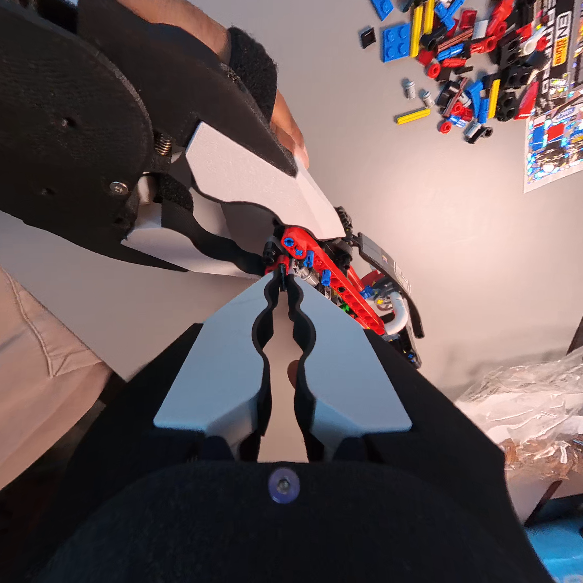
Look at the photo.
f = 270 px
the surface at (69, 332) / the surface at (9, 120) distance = 291 millimeters
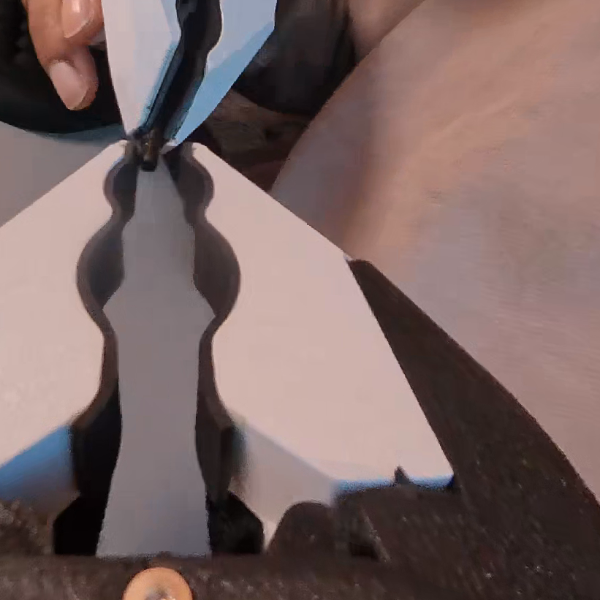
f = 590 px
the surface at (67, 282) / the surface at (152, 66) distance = 80 millimeters
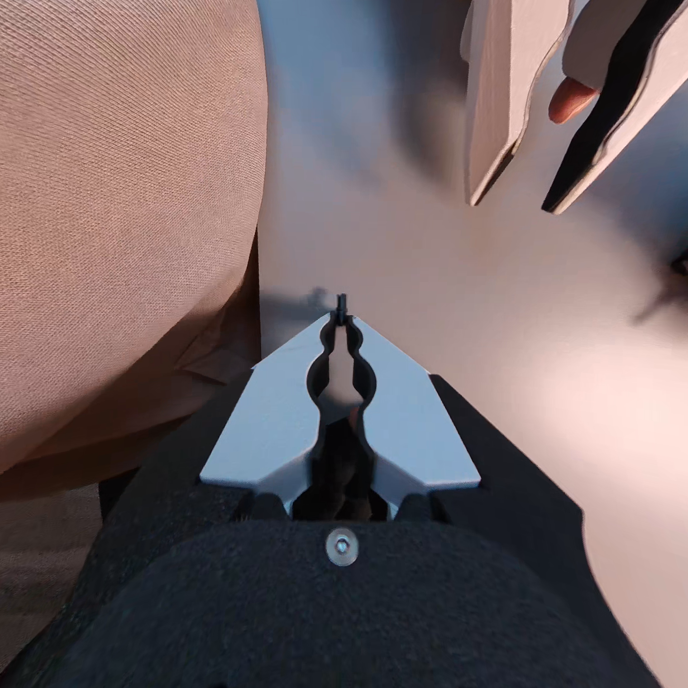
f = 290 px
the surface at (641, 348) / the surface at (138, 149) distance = 247 millimeters
